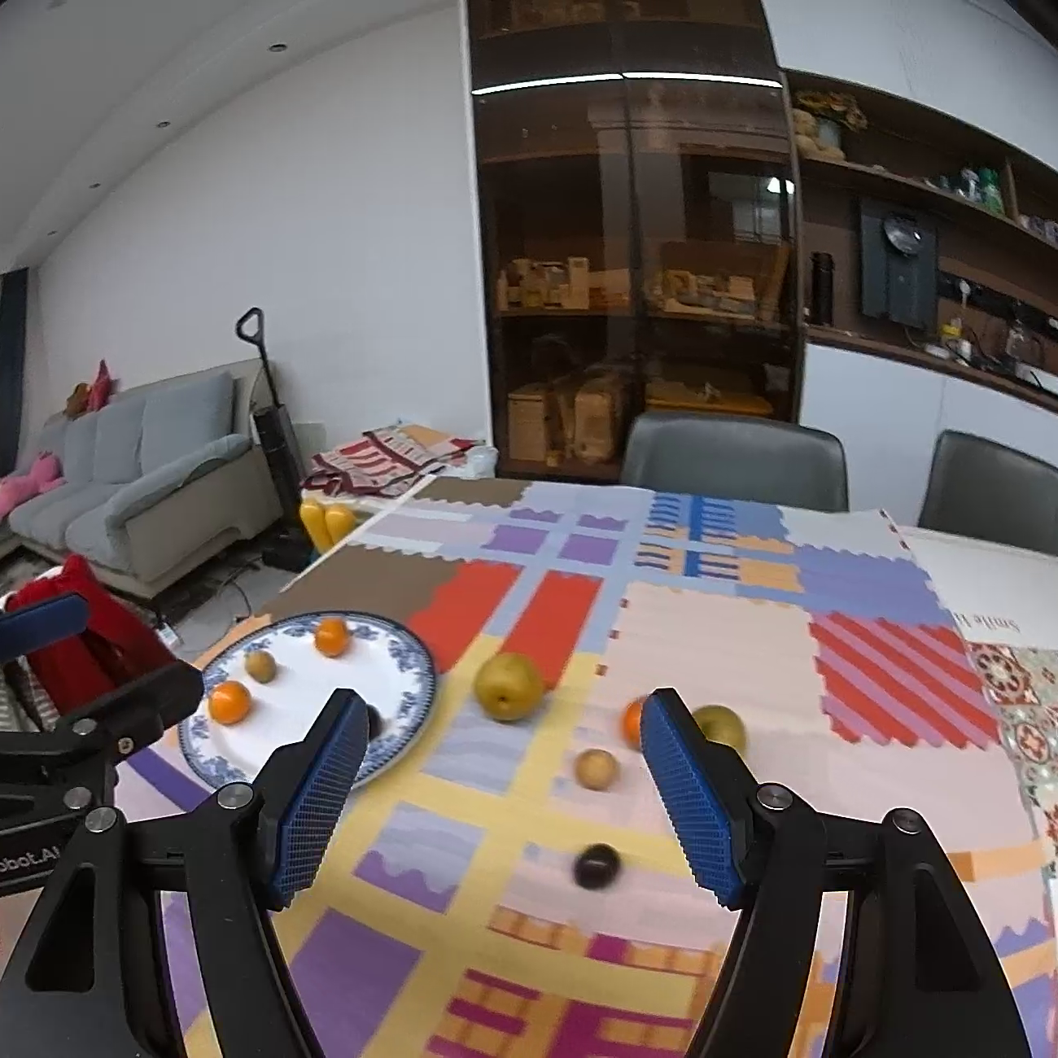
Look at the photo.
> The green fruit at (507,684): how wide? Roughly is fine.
5cm
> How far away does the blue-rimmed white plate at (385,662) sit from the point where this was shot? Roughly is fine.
41cm
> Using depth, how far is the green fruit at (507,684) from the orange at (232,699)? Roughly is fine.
21cm
